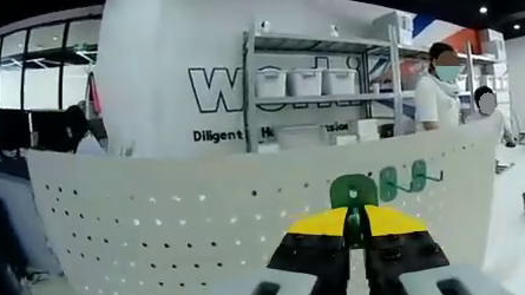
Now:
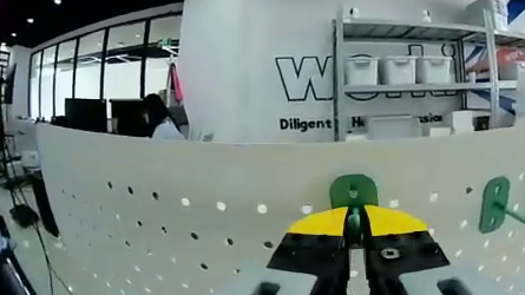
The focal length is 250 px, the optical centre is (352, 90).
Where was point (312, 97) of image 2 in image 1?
[223, 108]
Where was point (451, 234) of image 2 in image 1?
hidden
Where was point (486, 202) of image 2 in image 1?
[382, 180]
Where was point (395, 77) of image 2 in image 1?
[302, 88]
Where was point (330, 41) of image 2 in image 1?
[241, 53]
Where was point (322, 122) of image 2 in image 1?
[233, 133]
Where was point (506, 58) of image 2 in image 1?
[410, 69]
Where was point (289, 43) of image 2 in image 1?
[202, 54]
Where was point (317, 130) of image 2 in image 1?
[229, 141]
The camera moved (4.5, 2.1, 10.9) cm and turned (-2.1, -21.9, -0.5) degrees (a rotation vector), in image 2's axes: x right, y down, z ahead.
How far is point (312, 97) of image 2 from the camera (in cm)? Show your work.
In image 1: (223, 108)
Lens distortion: too large to triangulate
Depth by eye ≈ 251.1 cm
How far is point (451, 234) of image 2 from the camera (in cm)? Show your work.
In image 1: hidden, so can't triangulate
Depth by eye ≈ 13.9 cm
